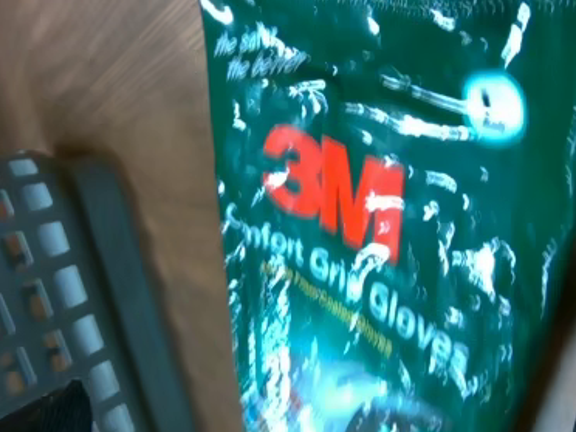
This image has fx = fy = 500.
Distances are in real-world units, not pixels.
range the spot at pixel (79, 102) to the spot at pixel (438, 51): 0.329 m
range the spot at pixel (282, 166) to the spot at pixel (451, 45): 0.074 m
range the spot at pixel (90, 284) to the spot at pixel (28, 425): 0.286 m
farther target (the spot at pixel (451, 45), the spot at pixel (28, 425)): The spot at pixel (451, 45)
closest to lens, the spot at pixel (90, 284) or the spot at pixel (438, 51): The spot at pixel (438, 51)
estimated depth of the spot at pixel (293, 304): 0.185 m
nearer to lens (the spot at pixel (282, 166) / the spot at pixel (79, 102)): The spot at pixel (282, 166)
